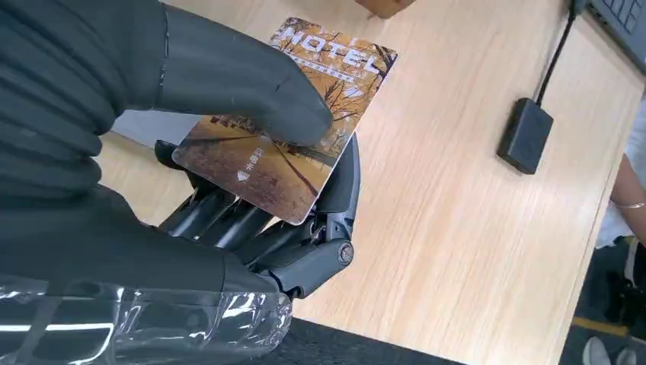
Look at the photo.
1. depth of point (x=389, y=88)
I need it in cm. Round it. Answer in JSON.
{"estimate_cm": 28}
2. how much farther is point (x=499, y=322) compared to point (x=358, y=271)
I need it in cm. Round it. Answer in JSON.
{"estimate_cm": 8}
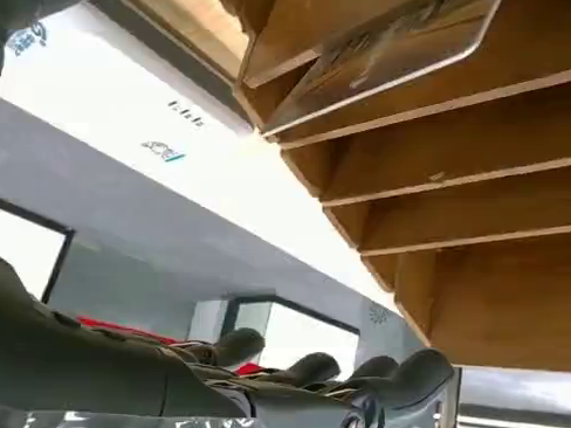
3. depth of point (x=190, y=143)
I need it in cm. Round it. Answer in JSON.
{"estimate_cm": 31}
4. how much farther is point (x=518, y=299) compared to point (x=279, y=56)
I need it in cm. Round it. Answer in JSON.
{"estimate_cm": 4}
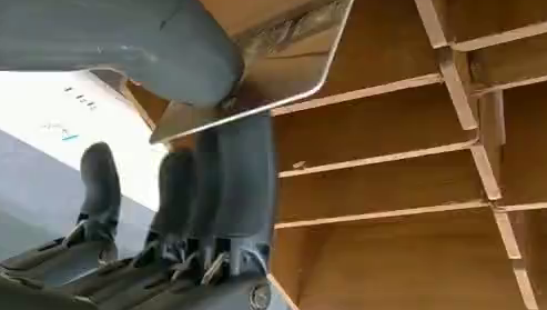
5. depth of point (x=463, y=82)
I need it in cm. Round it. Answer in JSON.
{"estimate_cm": 13}
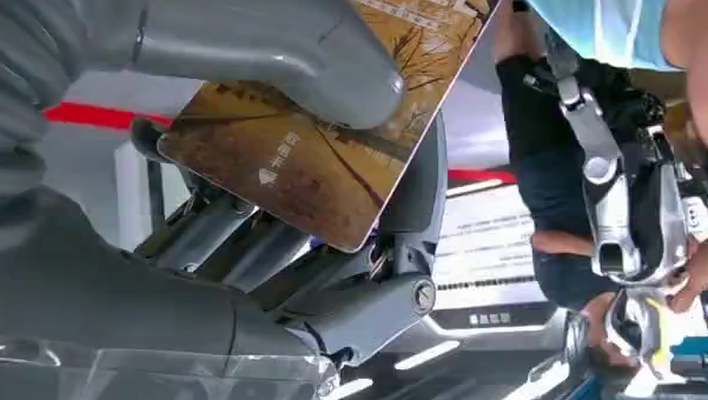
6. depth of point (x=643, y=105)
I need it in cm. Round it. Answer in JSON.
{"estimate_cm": 161}
